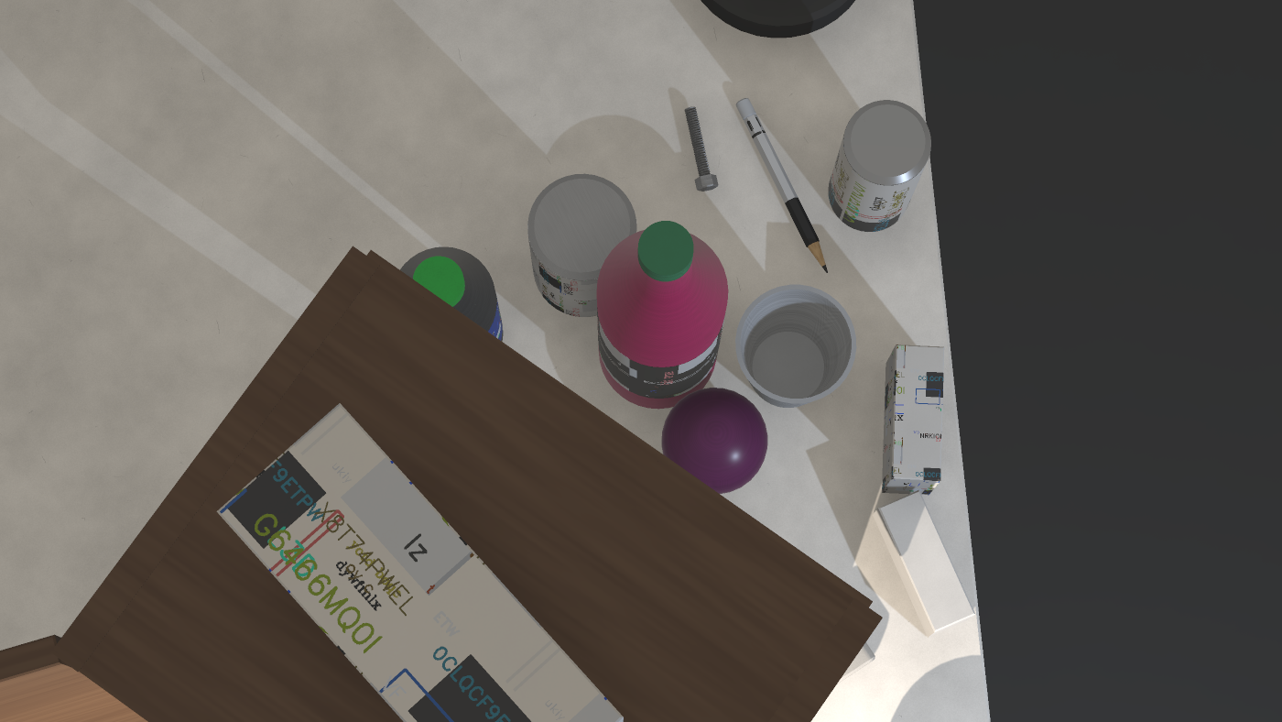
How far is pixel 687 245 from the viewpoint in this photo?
1.516 metres

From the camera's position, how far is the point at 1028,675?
2.564 m

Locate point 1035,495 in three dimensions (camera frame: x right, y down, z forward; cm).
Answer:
(36.2, 12.3, 259.4)

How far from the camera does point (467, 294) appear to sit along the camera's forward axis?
1.675 m

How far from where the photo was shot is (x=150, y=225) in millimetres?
1823

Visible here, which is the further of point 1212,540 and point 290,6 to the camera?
point 1212,540

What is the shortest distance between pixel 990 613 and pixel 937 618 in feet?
2.775

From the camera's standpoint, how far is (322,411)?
1.311 metres

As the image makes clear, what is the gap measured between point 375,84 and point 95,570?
0.361 m

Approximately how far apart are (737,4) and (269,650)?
0.679 m

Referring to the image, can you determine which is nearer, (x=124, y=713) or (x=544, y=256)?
(x=124, y=713)

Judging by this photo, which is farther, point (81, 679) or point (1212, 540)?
point (1212, 540)

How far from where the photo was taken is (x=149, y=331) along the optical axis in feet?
5.942

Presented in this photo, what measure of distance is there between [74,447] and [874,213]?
0.528m

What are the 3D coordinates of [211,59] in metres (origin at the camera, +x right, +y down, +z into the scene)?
(-0.280, -0.197, 1.844)

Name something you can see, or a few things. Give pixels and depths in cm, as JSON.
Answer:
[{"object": "can", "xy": [576, 238], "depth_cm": 169.9}, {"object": "bolt", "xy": [700, 153], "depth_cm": 182.6}]

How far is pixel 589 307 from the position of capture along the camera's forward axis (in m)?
1.780

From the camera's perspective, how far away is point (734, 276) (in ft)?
5.973
